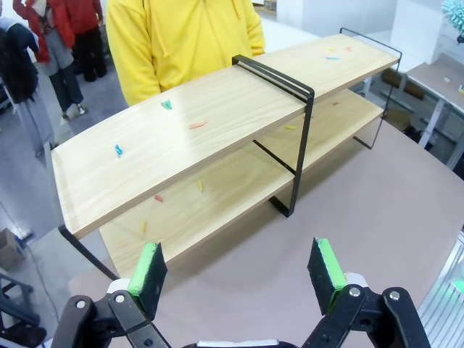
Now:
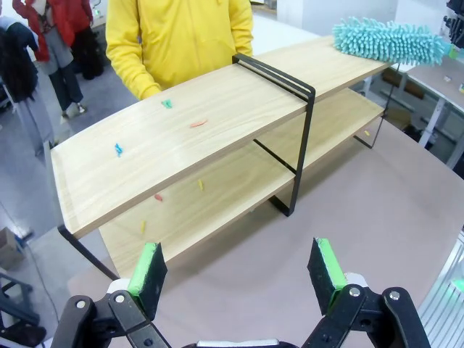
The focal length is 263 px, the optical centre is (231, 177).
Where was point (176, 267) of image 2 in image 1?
[176, 267]
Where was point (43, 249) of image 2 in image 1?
[43, 250]
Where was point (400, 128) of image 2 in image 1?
[400, 129]
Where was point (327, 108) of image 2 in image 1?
[326, 109]
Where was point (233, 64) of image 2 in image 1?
[232, 66]
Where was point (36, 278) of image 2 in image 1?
[36, 279]
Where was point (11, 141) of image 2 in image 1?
[12, 141]
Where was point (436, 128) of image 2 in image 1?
[435, 129]
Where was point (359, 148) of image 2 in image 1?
[359, 149]
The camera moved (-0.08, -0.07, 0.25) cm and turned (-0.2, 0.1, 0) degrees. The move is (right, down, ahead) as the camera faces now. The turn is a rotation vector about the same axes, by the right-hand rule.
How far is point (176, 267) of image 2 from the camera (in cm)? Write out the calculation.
Same point in image 1: (176, 267)
Lens distortion: too large to triangulate
Estimated depth ≈ 59.0 cm
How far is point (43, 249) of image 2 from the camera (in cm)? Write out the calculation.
Same point in image 1: (43, 250)
Lens distortion: too large to triangulate
Estimated depth ≈ 155.5 cm
